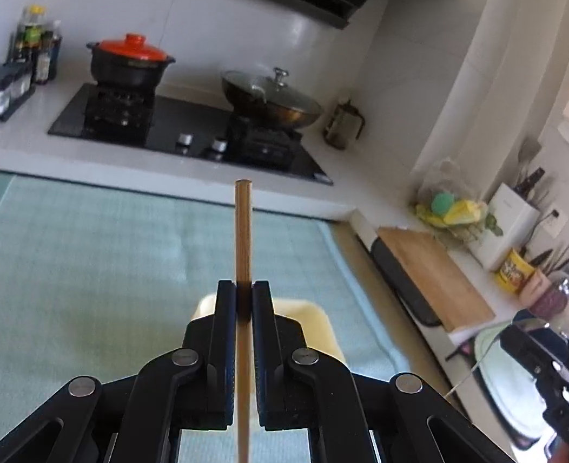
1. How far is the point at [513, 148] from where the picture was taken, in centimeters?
84.0
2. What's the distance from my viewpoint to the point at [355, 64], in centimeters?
120.6
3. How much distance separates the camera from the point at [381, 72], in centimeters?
111.4
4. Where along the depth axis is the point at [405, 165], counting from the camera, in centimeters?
101.1
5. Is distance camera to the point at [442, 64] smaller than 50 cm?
No
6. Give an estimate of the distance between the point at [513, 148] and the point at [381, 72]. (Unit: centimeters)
55.9
